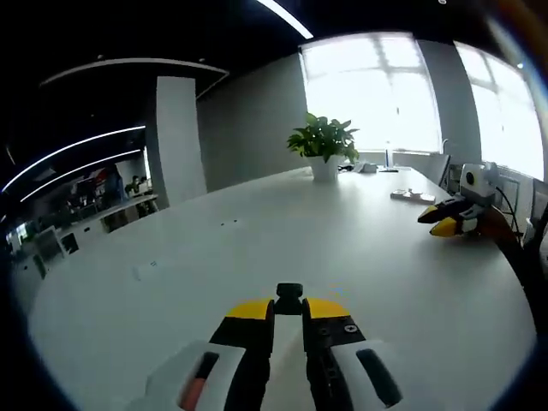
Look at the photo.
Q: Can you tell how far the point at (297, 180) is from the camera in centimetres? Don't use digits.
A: One hundred one centimetres
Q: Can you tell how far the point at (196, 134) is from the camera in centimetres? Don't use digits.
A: Two hundred thirty centimetres
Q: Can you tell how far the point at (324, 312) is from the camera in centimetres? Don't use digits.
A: Nine centimetres
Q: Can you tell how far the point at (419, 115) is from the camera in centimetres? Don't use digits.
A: One hundred forty-two centimetres
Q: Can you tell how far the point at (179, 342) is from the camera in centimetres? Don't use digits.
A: Thirteen centimetres
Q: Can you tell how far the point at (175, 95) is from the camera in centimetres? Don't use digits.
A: One hundred eighty-two centimetres
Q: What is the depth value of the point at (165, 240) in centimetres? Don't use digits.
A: Forty centimetres
